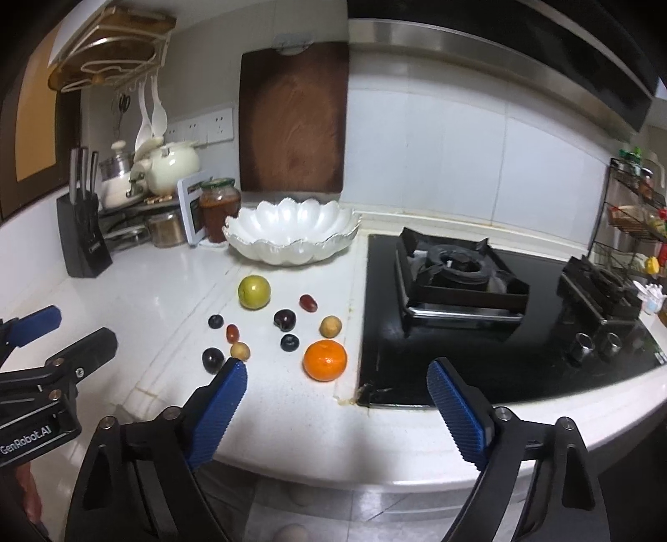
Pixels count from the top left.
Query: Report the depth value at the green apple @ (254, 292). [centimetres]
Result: 33.9cm
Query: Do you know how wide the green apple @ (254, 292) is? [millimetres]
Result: 48mm
